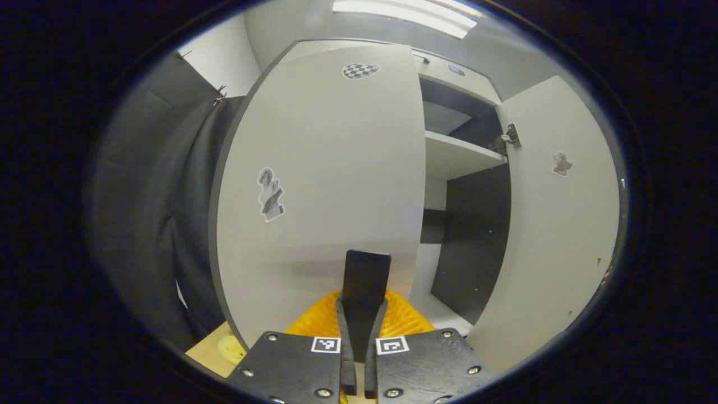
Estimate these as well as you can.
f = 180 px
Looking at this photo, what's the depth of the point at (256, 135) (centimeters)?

Around 16.4 cm

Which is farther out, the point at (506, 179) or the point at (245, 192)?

The point at (506, 179)

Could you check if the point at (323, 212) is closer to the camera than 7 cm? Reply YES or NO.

NO

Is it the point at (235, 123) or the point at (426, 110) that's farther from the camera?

The point at (426, 110)

